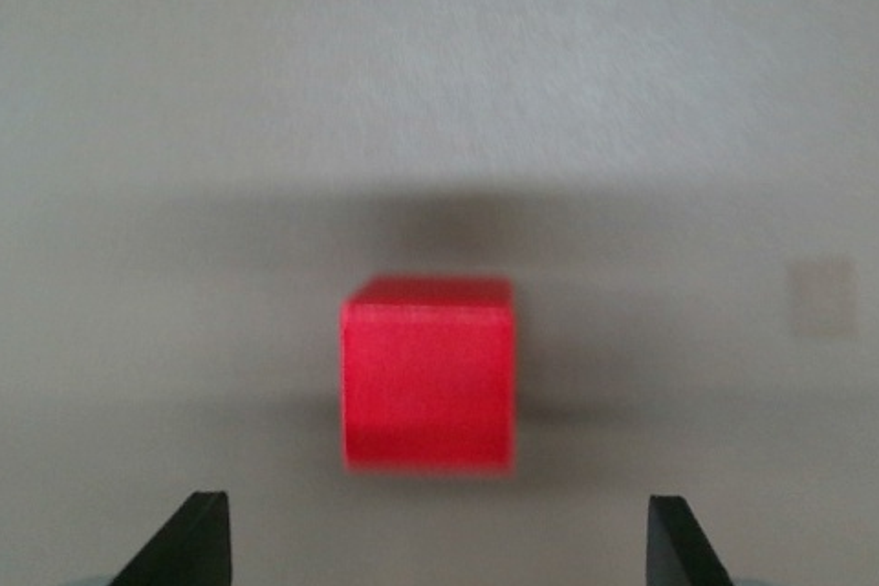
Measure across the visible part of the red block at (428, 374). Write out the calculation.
Real size ≈ 4.5 cm
Endpoints: (343, 374), (513, 374)
Apparent size = 513 - 343 = 170 px
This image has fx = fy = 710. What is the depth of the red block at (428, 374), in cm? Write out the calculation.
Depth = focal length * real size / apparent size = 710 * 4.5 / 170 = 18.8 cm
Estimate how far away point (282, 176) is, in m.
0.24
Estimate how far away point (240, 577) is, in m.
0.27
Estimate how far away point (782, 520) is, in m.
0.26
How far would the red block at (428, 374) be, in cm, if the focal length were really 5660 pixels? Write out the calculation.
Depth = focal length * real size / apparent size = 5660 * 4.5 / 170 = 149.8 cm
